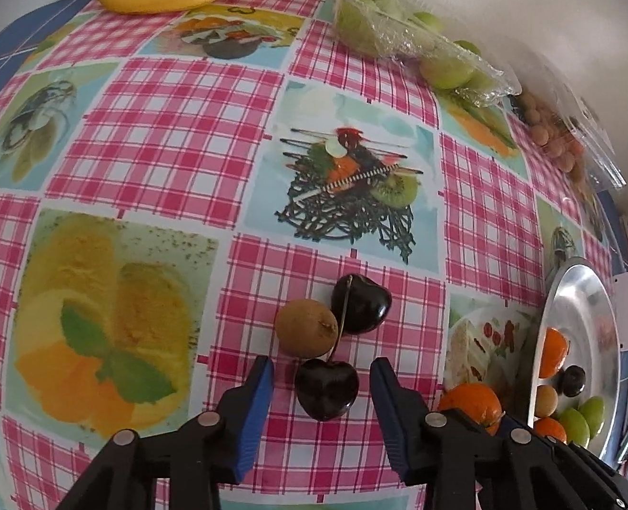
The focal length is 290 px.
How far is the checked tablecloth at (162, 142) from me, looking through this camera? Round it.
6 inches
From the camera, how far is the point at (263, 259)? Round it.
6 inches
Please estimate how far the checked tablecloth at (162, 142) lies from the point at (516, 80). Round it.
12 inches
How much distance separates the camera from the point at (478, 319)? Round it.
7 inches
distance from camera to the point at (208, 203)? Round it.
6 inches
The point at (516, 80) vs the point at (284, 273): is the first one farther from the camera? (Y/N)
Y
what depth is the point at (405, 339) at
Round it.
6 inches
